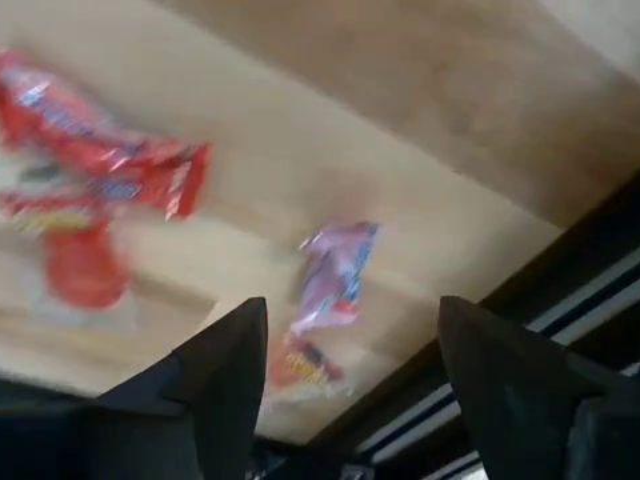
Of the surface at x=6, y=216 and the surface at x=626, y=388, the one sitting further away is the surface at x=6, y=216.
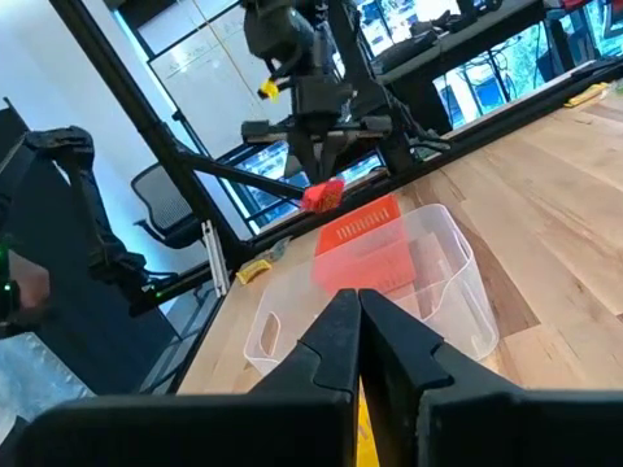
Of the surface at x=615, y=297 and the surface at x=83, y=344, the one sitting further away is the surface at x=83, y=344.
